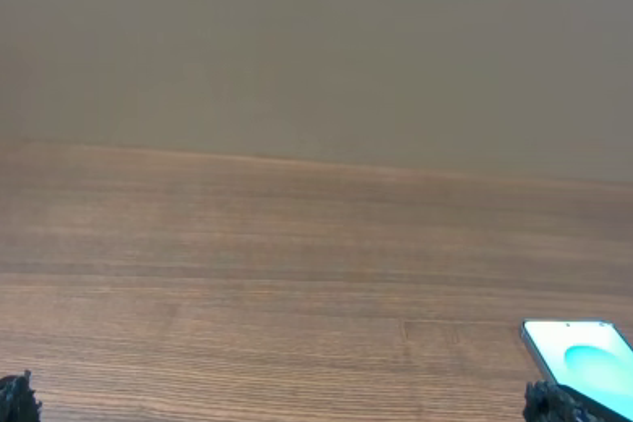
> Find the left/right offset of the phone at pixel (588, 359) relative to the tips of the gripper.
Right by 19.8 cm.
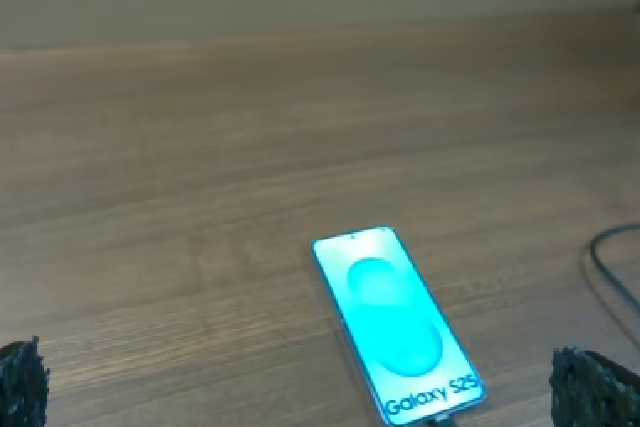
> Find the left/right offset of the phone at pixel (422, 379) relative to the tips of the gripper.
Right by 7.1 cm.
